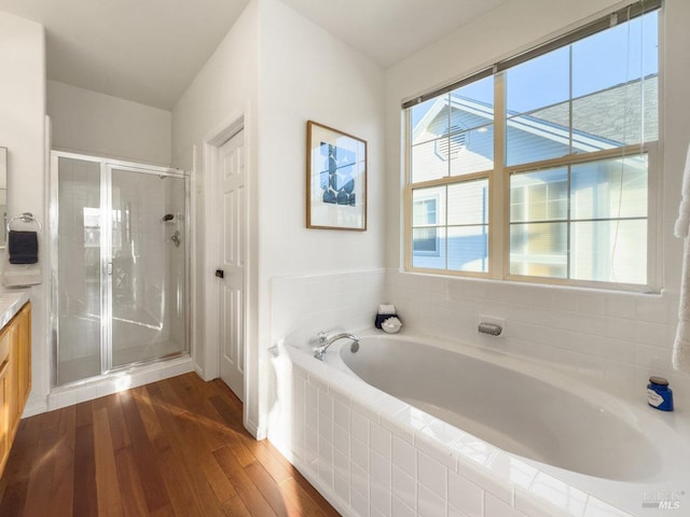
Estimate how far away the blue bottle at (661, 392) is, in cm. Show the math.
Edge pixels: (660, 377), (660, 410)
Real size ≈ 13.8 cm
Size in the image = 410 − 377 = 33 px
Focal length ≈ 290 px
Distance = focal length × real size ÷ size in the image = 290 × 13.8 ÷ 33 = 121.3 cm
